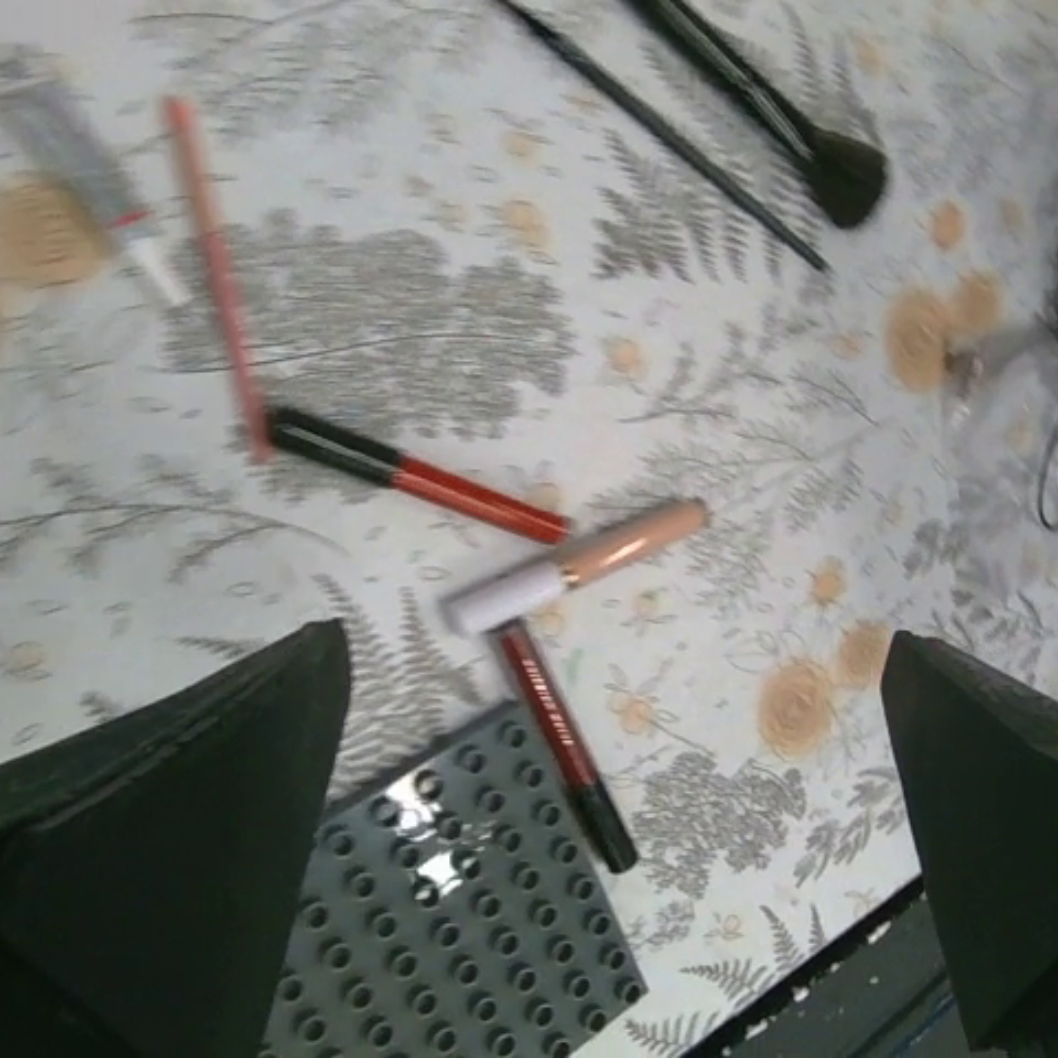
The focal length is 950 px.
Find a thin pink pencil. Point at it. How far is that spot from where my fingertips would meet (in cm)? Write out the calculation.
Where the fingertips would meet: at (616, 659), depth ≈ 14.9 cm
Thin pink pencil: at (181, 120), depth ≈ 27.0 cm
Ahead = object depth - fingertip depth = 27.0 - 14.9 = 12.1 cm
Right of the fingertips ≈ -12.7 cm
Down from the fingertips ≈ -13.9 cm
Distance = sqrt(ahead^2 + right^2 + down^2) = sqrt(12.1^2 + (-12.7)^2 + (-13.9)^2) = 22.4 cm
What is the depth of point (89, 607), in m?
0.265
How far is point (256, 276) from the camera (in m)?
0.282
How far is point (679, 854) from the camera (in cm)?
37.3
